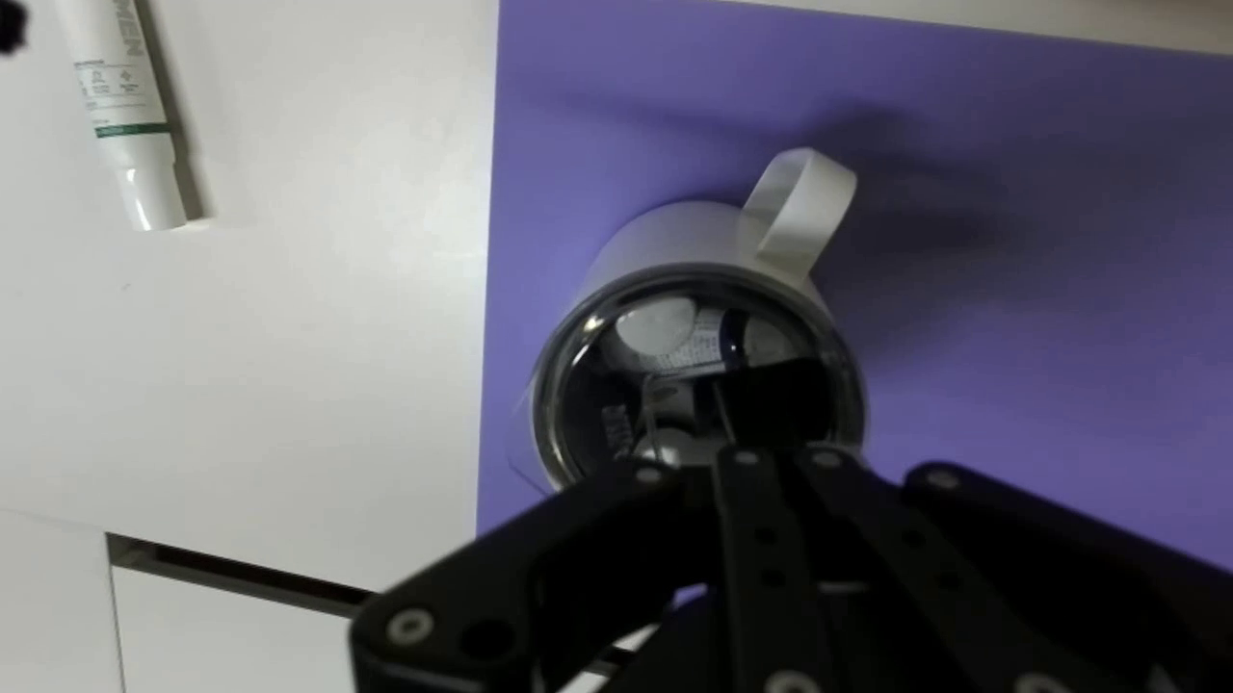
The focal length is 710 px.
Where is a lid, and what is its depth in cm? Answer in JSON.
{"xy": [147, 184], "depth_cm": 25.9}
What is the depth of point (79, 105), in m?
0.27
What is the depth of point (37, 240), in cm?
29.2
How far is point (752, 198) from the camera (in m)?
0.23
